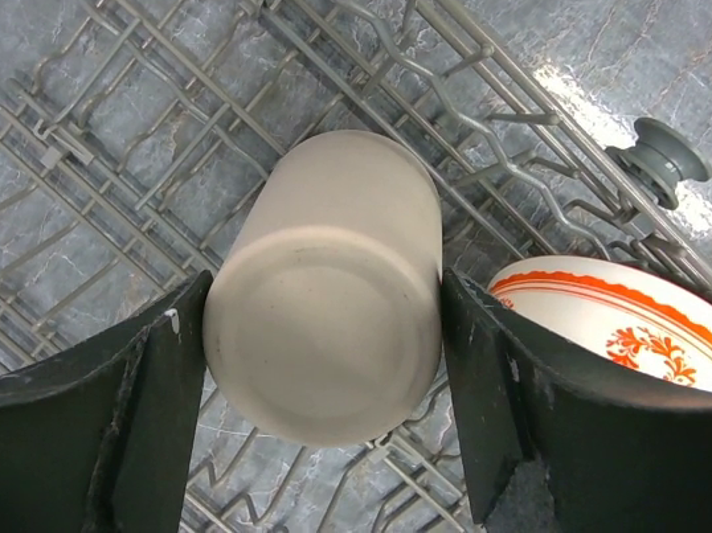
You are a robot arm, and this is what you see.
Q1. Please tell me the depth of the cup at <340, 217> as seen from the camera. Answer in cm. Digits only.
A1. 12.8

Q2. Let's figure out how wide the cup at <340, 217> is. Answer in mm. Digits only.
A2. 56

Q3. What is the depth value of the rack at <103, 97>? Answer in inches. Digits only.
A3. 10.4

